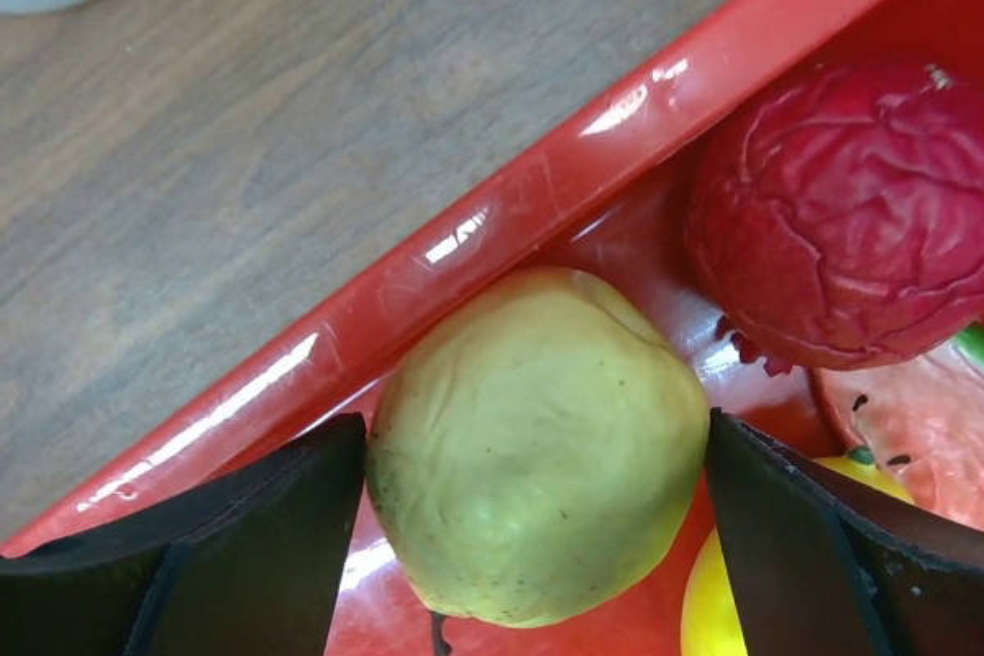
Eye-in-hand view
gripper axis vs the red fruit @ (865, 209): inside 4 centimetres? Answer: no
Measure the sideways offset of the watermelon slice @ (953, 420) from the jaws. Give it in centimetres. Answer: 10.4 centimetres to the right.
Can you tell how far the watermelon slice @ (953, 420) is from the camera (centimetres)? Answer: Looks like 15.8 centimetres.
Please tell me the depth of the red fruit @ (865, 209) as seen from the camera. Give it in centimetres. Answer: About 10.9 centimetres from the camera.
